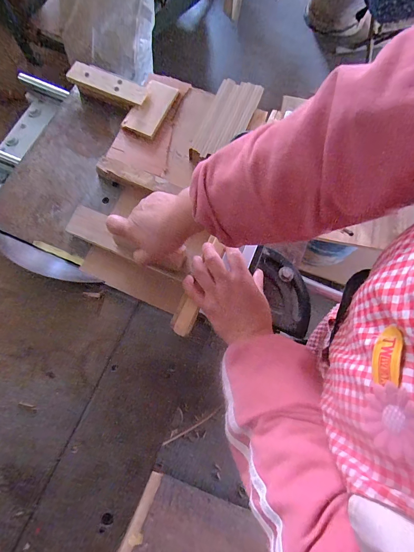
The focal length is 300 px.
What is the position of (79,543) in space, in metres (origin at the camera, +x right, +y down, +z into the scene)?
(-0.154, 0.324, 0.365)

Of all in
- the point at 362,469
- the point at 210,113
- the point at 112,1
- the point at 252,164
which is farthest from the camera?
the point at 112,1

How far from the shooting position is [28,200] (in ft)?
1.587

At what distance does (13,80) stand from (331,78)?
175.6 cm

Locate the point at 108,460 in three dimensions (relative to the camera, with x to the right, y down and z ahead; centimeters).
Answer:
(-12.7, 23.9, 39.1)

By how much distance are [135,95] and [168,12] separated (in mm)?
1456

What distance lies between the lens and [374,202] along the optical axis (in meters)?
0.248

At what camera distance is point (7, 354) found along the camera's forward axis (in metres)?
0.421

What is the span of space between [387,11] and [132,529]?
2136 millimetres

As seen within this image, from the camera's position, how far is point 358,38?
1.685 meters

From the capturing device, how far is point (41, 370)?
0.416 m

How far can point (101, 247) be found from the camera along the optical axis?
459mm

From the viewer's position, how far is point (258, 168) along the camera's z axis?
0.918 ft

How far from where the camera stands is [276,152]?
0.267 m

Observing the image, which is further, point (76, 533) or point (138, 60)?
point (138, 60)

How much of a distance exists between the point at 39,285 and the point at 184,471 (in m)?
0.885

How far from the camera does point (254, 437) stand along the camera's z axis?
28.3 cm

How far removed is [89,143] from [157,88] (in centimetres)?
15.5

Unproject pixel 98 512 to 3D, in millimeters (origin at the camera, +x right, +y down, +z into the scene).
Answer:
(-136, 295, 377)

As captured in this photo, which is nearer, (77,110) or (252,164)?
(252,164)

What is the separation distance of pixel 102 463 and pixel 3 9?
1810 mm

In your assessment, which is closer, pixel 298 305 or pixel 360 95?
pixel 360 95

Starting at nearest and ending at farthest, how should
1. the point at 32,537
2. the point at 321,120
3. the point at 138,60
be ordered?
1. the point at 321,120
2. the point at 32,537
3. the point at 138,60
